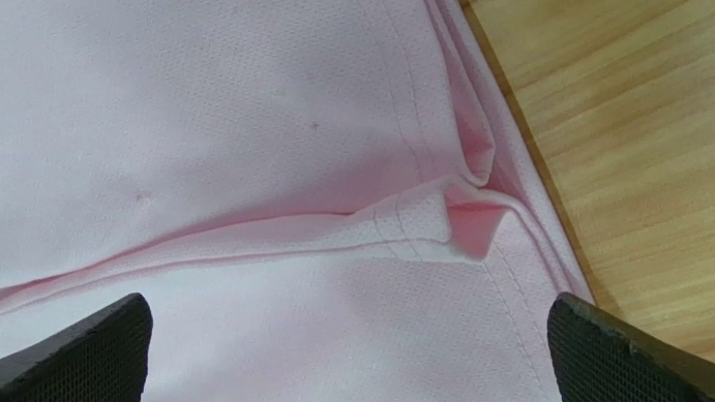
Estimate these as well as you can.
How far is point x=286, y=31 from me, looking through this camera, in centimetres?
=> 18.1 centimetres
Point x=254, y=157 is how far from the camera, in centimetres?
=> 20.8 centimetres
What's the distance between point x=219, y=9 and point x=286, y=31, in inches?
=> 0.8 inches
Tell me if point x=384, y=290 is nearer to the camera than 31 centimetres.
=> yes
